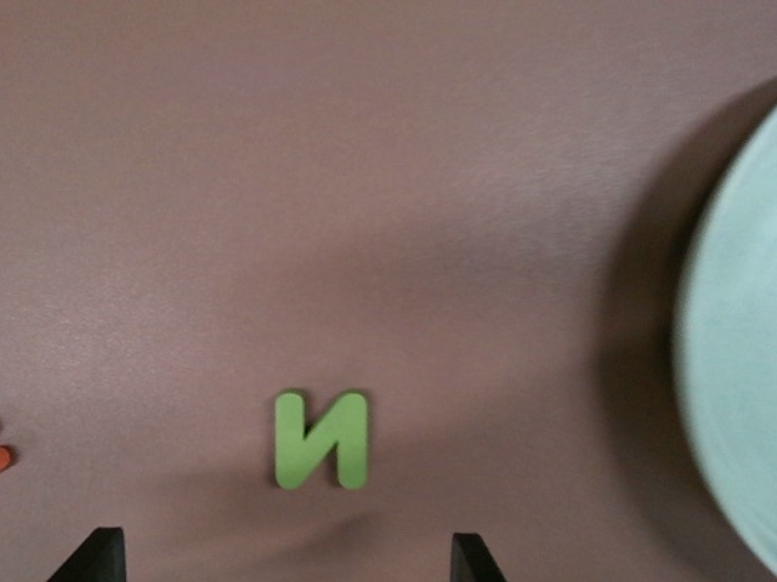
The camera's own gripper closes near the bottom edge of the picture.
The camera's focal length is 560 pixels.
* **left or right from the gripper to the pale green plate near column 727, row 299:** Right.
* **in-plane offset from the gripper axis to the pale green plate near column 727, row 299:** 14.3 cm to the right; 7.7 cm up.
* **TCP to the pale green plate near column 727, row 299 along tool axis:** 2.3 cm.
